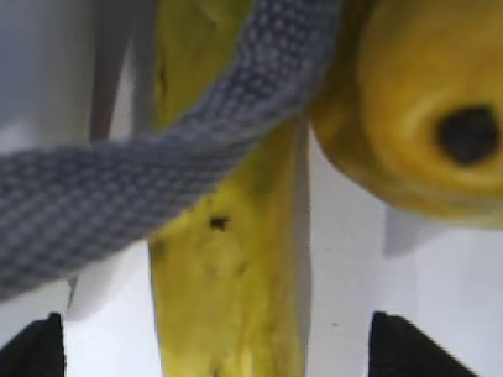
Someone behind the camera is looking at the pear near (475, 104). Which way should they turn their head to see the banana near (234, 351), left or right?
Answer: Left
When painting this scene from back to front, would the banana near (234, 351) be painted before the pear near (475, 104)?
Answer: Yes
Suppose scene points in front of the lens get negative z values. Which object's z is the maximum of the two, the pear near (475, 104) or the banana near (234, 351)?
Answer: The pear
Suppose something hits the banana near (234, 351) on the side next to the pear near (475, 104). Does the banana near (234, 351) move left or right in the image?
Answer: Left
